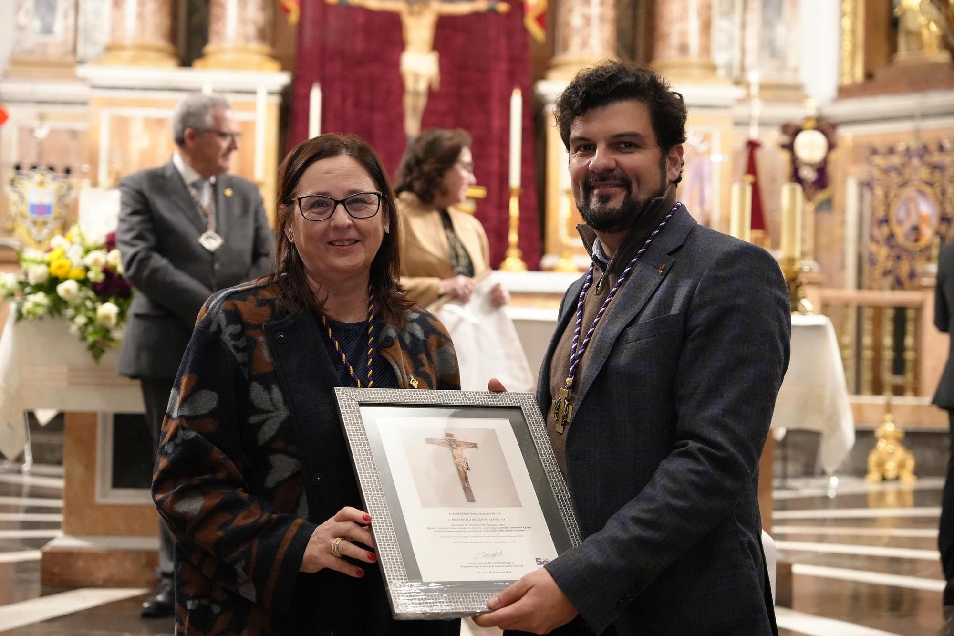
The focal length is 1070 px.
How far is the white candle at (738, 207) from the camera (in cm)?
534.8
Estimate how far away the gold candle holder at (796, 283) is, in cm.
510.9
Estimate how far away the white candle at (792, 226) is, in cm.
518.8
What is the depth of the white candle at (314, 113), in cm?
612.5
